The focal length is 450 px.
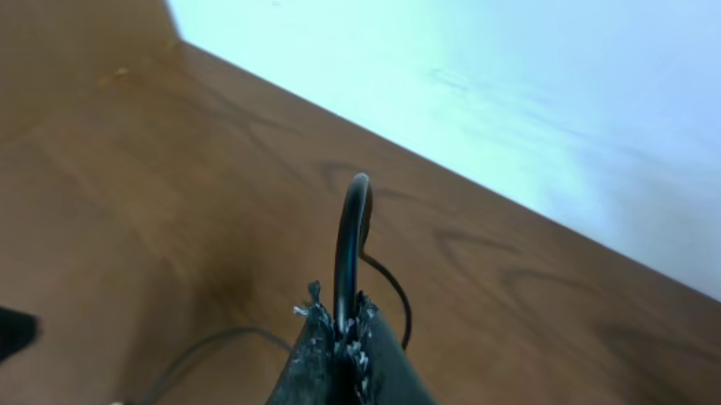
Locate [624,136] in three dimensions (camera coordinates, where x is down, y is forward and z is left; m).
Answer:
(-0.066, 0.454, -0.261)

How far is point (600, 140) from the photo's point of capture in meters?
0.472

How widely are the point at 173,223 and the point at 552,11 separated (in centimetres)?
52.0

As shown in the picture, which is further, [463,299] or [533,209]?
[533,209]

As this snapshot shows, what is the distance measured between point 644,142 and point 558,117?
0.270ft

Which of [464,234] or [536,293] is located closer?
[536,293]

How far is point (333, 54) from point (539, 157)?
0.320 m

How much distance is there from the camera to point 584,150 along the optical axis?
49.0 centimetres

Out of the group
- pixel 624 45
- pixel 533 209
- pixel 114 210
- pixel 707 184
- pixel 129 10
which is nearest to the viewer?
pixel 624 45

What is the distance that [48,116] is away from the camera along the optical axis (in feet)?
2.573

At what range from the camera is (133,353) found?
1.614 ft

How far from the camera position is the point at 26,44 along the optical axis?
2.314 feet

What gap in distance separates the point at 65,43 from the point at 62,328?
52.7 centimetres

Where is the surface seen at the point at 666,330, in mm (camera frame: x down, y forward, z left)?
(131, 481, -315)

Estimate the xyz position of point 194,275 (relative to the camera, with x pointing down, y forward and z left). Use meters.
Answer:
(0.091, 0.551, 0.209)

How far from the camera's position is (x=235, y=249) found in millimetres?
573

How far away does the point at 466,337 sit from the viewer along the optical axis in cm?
48.6

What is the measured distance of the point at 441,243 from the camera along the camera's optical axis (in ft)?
1.842

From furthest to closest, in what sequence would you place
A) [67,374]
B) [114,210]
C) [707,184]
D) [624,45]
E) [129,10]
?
[129,10]
[114,210]
[67,374]
[707,184]
[624,45]

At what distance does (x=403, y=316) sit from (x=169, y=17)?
0.775 metres

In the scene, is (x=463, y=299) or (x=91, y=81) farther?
(x=91, y=81)

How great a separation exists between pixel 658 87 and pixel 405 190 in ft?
1.009

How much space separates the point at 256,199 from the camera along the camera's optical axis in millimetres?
625
